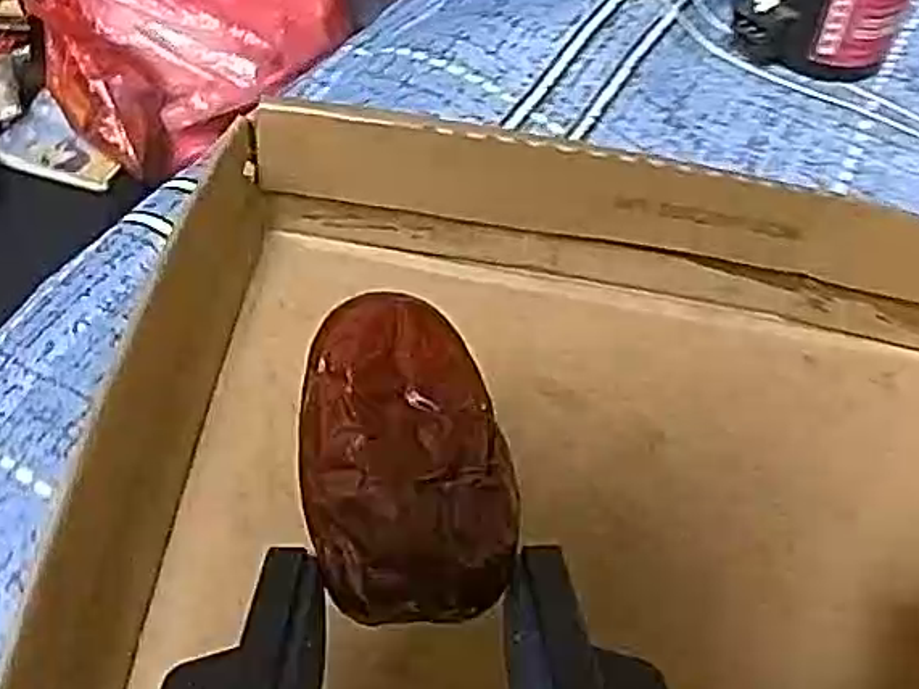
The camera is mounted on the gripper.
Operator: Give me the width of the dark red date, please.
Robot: 2.5 cm
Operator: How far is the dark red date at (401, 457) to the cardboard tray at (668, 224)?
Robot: 12.0 cm
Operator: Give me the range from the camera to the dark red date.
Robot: 11.1 cm
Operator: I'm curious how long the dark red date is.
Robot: 4.3 cm
